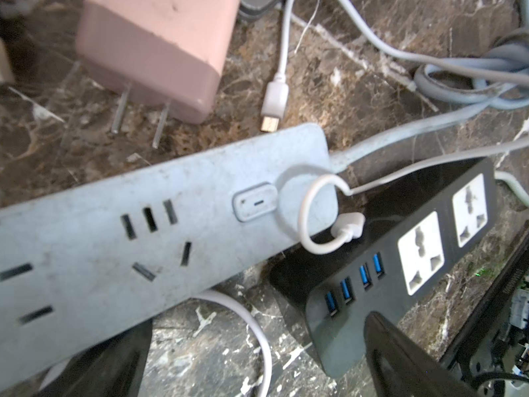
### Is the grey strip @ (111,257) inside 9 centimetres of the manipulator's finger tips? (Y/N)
Y

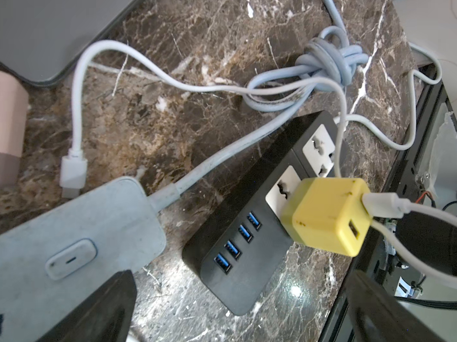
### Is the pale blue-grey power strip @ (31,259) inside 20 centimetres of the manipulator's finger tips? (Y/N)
Y

